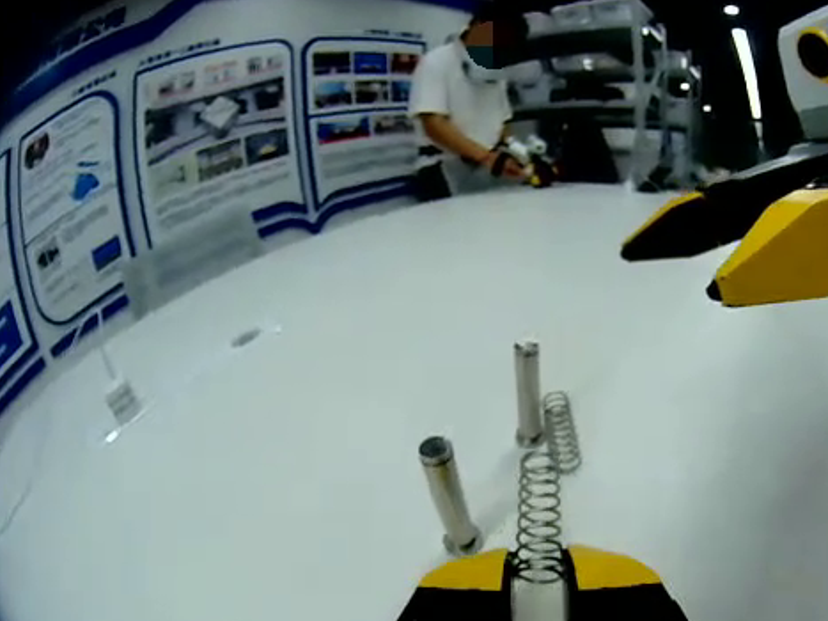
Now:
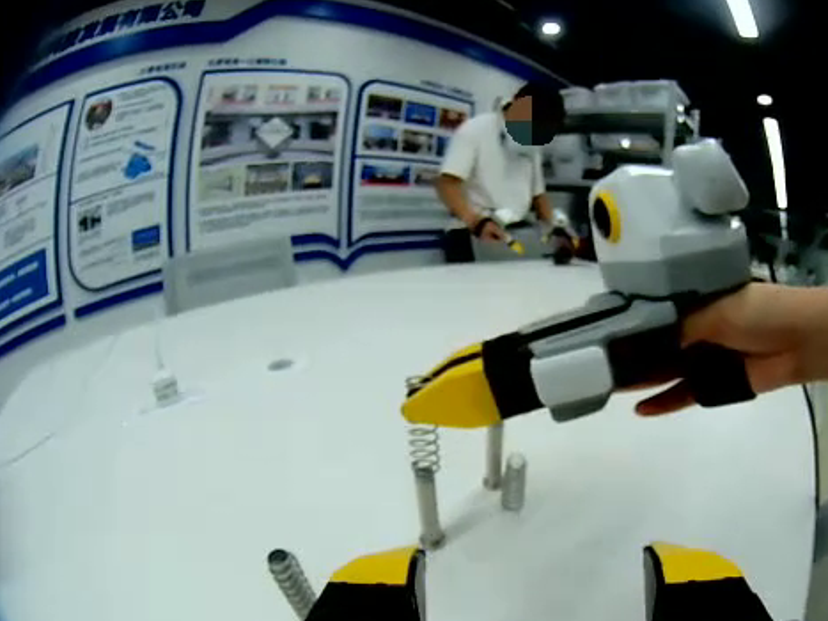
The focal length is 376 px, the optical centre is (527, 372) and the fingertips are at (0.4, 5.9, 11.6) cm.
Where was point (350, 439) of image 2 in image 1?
[333, 411]
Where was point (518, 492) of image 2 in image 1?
[568, 440]
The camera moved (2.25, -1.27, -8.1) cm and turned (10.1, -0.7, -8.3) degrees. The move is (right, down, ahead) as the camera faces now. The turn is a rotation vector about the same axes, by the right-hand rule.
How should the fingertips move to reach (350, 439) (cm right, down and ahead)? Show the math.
Match in image 1: (333, 411)
Lens distortion: large, but it has little effect on this depth
Without the rotation = (333, 411) rotated by (-10.1, 0.7, 8.3) degrees = (325, 450)
Shift in x = 325 - 350 = -25 px
Pixels from centre = 325 - 527 = -202 px
Depth = (focal length * move right - pixels from centre * move ahead) / shift = (376 * 2.25 - (-202) * (-8.1)) / (-25) = (846 - 1636.2) / (-25) = -790.2 / (-25) = 31.6 cm
Right of the camera ≈ -16.3 cm
Down from the camera ≈ 6.2 cm
Offset = (right, down, depth) - fingertips = (-16.3, 6.2, 31.6) - (0.4, 5.9, 11.6) = (-16.7, 0.3, 20.0) cm
Would the fingertips close on that exact spot? no
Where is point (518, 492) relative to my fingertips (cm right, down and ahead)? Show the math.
Match in image 1: (568, 440)
Lens distortion: small
Without the rotation = (568, 440) rotated by (-10.1, 0.7, 8.3) degrees = (559, 517)
Shift in x = 559 - 518 = 41 px
Pixels from centre = 559 - 527 = 32 px
Depth = (focal length * move right - pixels from centre * move ahead) / shift = (376 * 2.25 - 32 * (-8.1)) / 41 = (846 - (-259.2)) / 41 = 1105.2 / 41 = 27.0 cm
Right of the camera ≈ -0.6 cm
Down from the camera ≈ 8.9 cm
Offset = (right, down, depth) - fingertips = (-0.6, 8.9, 27.0) - (0.4, 5.9, 11.6) = (-1.0, 3.0, 15.4) cm
Would the fingertips close on that exact spot? no
